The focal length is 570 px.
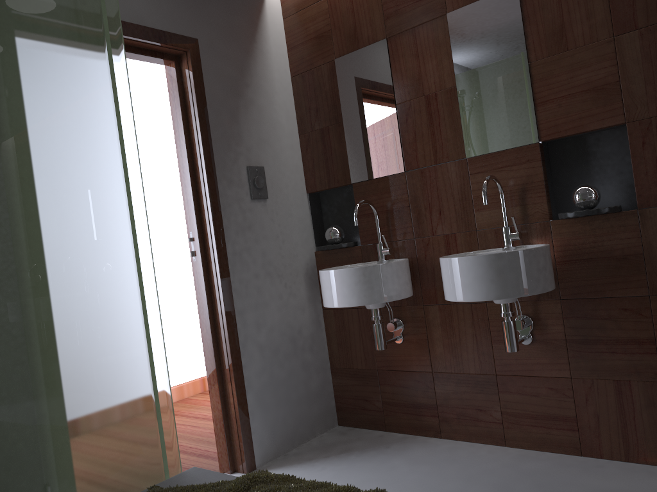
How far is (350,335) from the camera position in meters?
2.97

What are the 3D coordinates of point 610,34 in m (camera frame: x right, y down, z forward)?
(1.03, -0.77, 2.08)

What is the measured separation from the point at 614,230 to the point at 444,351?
2.99 ft

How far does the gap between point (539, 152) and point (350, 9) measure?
3.92ft

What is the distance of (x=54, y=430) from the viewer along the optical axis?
1.23 m

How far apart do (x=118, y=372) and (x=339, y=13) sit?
84.8 inches

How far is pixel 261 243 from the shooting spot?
2.79m

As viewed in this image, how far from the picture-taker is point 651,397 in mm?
2097

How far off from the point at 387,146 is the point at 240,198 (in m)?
0.74

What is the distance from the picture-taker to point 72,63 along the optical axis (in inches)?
53.3

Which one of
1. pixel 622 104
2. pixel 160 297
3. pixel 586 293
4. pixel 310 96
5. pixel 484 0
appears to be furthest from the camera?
pixel 160 297

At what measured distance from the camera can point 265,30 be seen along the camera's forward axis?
2972 millimetres

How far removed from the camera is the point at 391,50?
2672mm

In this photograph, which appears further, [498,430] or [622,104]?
[498,430]

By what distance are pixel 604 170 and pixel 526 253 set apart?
55cm

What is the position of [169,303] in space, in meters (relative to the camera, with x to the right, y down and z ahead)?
(-1.17, 0.42, 4.19)

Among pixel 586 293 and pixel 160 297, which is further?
pixel 160 297

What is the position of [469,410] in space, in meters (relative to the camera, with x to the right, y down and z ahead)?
(0.64, 0.74, 2.57)

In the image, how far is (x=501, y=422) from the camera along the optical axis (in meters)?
2.48

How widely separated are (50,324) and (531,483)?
1.75 metres

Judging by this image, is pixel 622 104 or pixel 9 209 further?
pixel 622 104

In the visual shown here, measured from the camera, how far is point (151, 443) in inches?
55.4

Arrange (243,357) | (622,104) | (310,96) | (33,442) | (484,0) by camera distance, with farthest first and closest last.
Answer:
(310,96) → (243,357) → (484,0) → (622,104) → (33,442)
